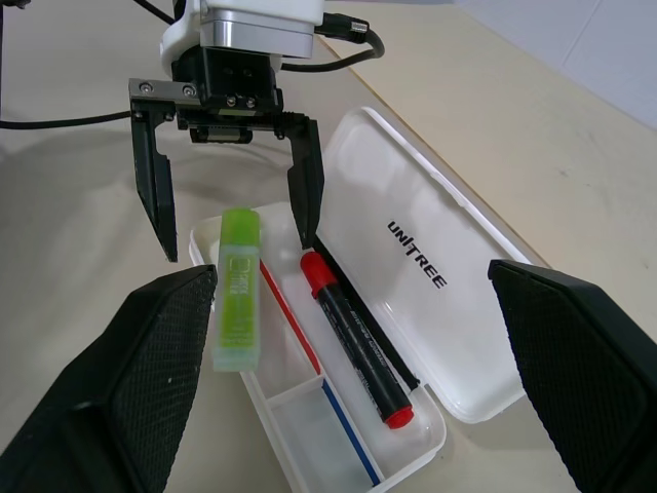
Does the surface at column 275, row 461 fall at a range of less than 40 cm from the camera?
Yes

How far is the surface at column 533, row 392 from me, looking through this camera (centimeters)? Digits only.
8

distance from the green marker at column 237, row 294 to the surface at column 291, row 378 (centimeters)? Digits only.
6

